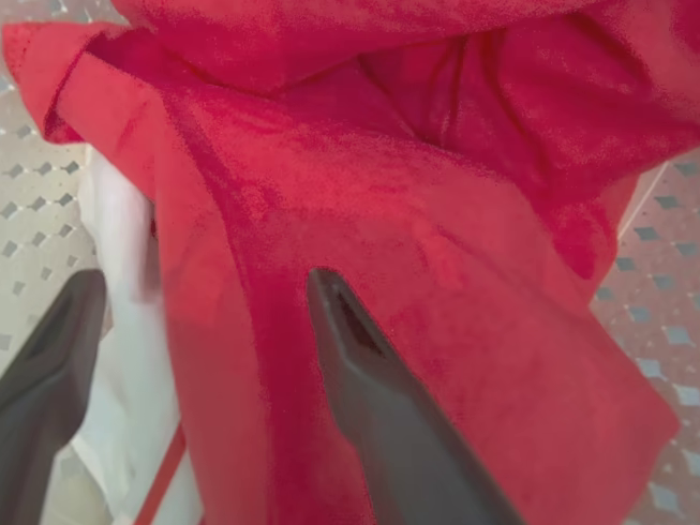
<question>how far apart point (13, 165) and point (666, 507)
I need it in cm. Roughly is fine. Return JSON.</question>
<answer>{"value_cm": 20}</answer>
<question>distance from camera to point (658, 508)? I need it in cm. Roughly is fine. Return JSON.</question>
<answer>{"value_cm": 14}</answer>
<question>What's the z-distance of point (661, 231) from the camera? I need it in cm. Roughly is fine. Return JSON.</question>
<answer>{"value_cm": 18}</answer>
